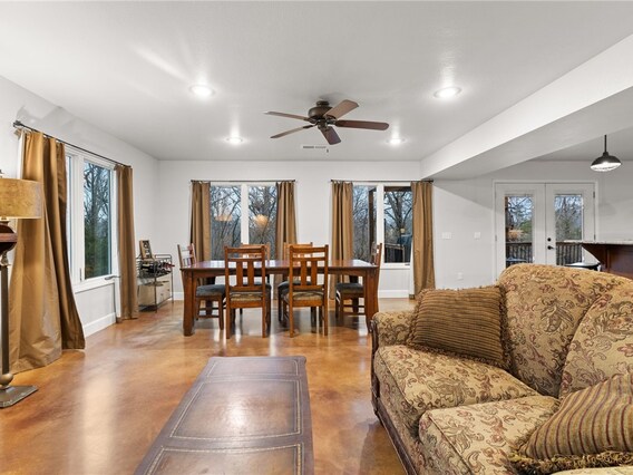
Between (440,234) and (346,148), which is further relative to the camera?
(440,234)

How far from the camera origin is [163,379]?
259cm

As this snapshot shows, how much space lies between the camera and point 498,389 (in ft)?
4.87

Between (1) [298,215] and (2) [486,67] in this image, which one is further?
(1) [298,215]

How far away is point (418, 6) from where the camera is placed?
6.13ft

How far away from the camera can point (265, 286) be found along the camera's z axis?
3.70m

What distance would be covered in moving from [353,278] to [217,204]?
2695 mm

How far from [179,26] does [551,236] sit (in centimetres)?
659

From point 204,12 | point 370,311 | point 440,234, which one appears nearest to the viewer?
point 204,12

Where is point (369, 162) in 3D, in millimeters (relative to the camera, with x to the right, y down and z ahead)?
(929, -1335, 5899)

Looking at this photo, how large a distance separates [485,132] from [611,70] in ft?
4.86

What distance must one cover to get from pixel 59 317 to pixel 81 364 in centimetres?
52

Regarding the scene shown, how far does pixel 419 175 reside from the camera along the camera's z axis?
19.5ft

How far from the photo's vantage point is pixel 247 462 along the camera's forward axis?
968mm

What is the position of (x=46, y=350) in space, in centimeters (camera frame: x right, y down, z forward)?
(-239, 100, 282)

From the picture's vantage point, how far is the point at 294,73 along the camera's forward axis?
2586 millimetres

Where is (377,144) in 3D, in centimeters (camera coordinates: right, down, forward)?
(86, -133, 477)

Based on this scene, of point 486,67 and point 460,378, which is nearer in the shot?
point 460,378

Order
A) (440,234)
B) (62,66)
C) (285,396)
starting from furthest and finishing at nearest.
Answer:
(440,234)
(62,66)
(285,396)

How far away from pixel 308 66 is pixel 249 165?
342 cm

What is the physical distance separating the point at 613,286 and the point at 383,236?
4599 millimetres

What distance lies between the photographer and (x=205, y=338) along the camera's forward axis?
142 inches

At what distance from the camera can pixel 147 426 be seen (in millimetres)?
1956
